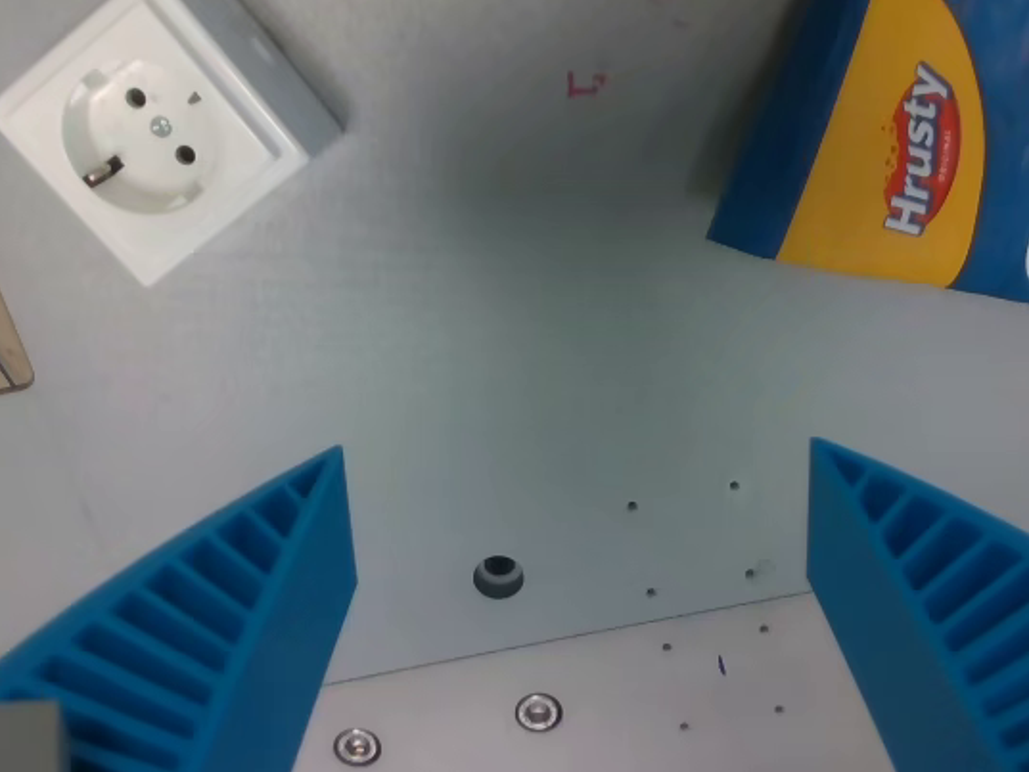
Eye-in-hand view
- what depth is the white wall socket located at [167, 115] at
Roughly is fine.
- 32 centimeters
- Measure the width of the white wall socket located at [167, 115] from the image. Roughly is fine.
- 7 centimeters
